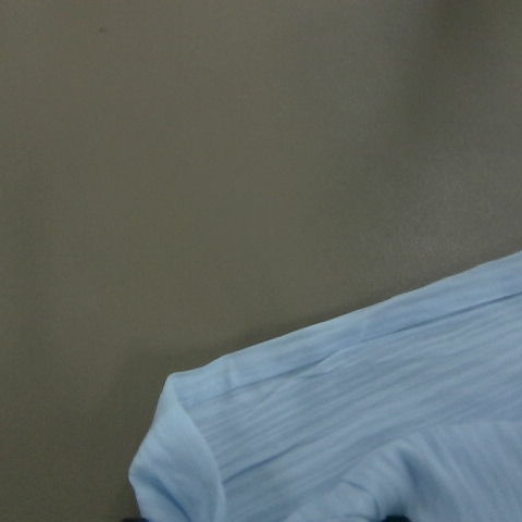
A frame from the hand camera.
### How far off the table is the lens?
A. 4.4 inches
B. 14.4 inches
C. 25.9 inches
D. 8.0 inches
D

